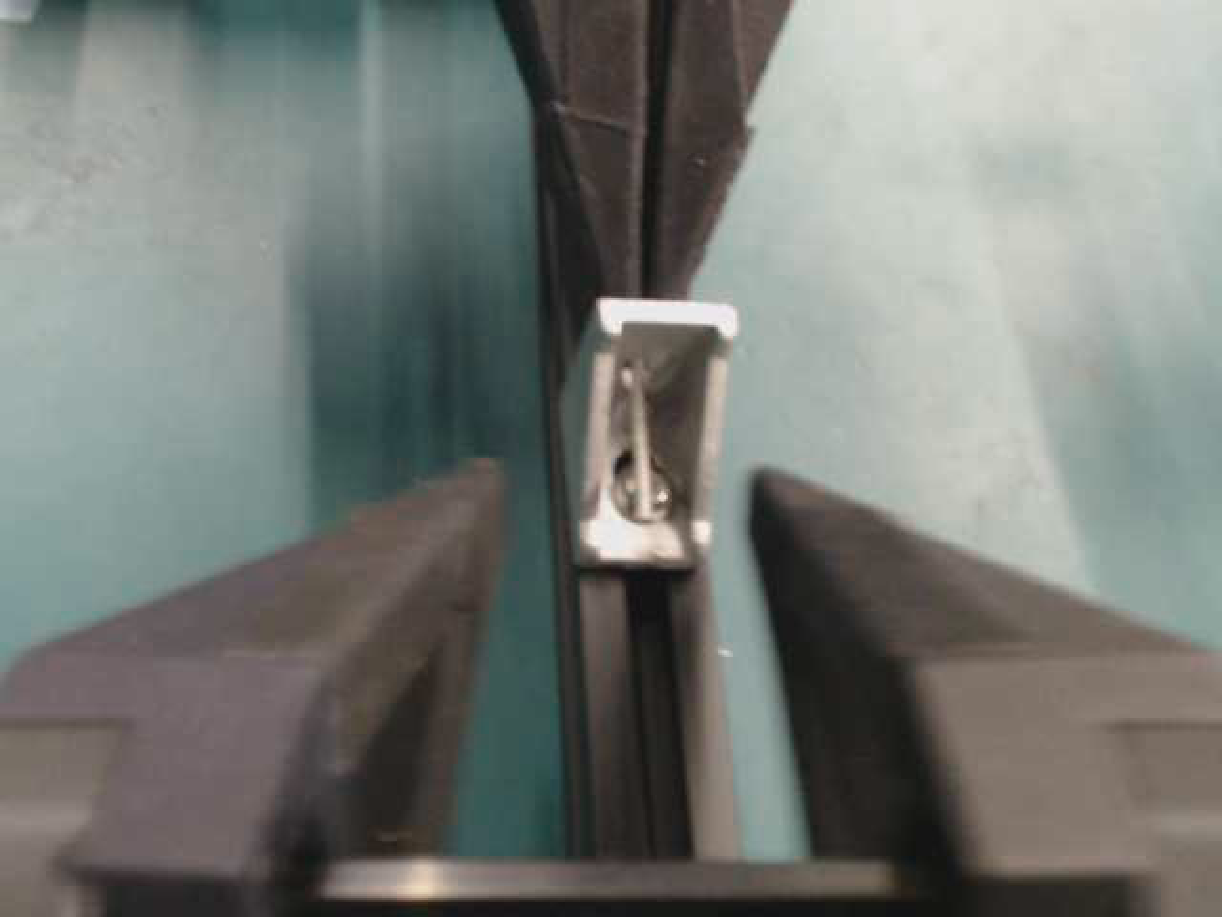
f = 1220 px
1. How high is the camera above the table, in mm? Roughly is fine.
192
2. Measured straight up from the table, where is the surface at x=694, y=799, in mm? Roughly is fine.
36
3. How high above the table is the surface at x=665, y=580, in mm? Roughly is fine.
35
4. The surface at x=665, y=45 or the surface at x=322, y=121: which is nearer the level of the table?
surface at x=322, y=121
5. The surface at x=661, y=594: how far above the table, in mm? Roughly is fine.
34
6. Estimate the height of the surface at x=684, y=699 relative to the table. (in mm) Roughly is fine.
36
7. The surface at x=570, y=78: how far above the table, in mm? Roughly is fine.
79
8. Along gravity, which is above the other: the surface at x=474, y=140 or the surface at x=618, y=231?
surface at x=618, y=231
